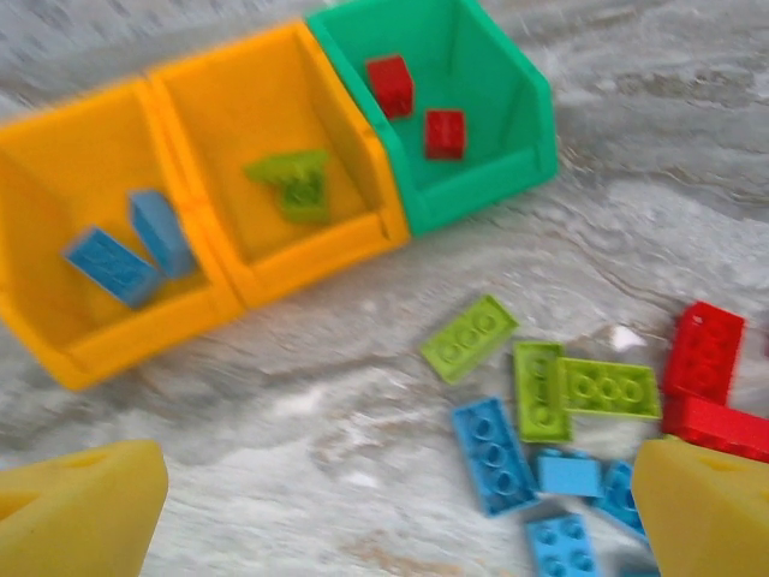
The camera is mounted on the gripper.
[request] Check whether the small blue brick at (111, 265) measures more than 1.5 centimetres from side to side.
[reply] yep
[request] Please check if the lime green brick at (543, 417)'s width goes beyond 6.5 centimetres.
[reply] nope
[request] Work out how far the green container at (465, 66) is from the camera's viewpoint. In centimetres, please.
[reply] 38.2 centimetres
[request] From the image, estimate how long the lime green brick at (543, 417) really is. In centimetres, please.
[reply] 6.3 centimetres
